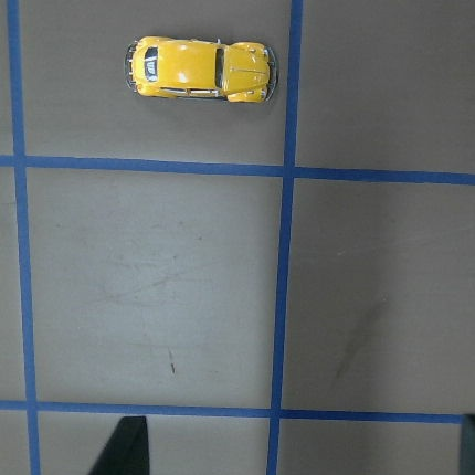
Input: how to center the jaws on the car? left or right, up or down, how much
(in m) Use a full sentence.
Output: Getting the TCP in line with the car takes 0.090 m left and 0.168 m up.
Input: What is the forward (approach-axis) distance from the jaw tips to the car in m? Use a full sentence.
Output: The approach depth from the fingertips to the car is about 0.265 m.
